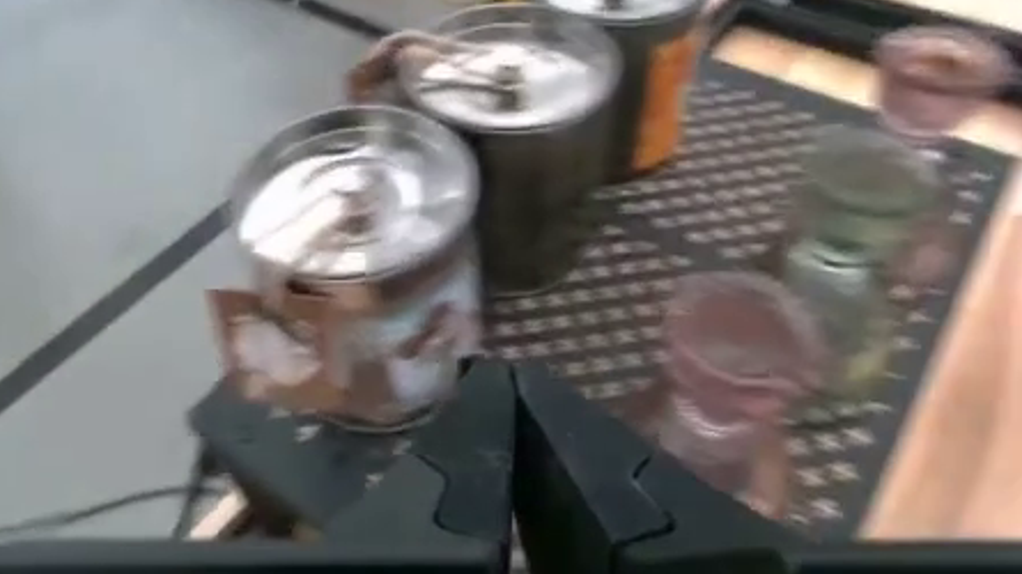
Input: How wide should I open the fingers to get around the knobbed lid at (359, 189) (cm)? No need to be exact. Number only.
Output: 8
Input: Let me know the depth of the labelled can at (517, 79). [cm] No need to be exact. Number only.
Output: 27
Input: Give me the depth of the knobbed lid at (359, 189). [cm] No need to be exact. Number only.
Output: 23
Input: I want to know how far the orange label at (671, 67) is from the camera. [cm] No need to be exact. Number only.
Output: 30
